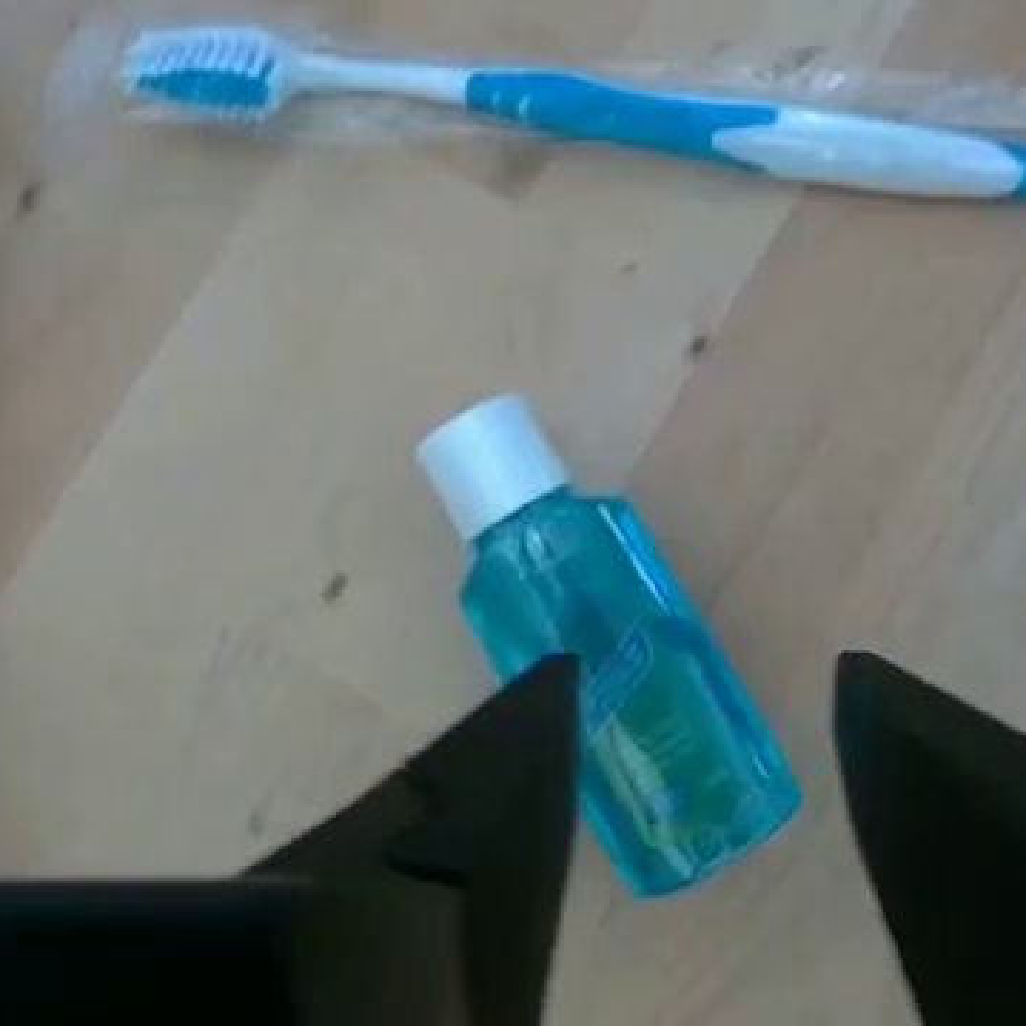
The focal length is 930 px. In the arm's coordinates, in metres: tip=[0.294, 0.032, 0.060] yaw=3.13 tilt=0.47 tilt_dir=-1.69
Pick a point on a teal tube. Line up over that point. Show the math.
Teal tube: pixel (611, 685)
Going straight down, the gripper lands at: (665, 667)
Gap right in the picture ≈ -0.009 m
Gap up in the picture ≈ -0.003 m
Picture right, in the arm's axes = (cos(yaw), sin(yaw)) = (cos(3.13), sin(3.13)) = (-1.000, 0.012)
Picture up, in the arm's axes = (-sin(yaw), cos(yaw)) = (-0.012, -1.000)
Move = gap right × picture right + gap up × picture up = -0.009 × (-1.000, 0.012) + (-0.003) × (-0.012, -1.000) = (0.009, 0.003) m
New position = tip + move = (0.294, 0.032) + (0.009, 0.003) = (0.303, 0.035) m
Distance to move = √(0.009² + 0.003²) = 0.009 m
Lined up already (within 0.02 m)? 0.009 < 0.02, so yes
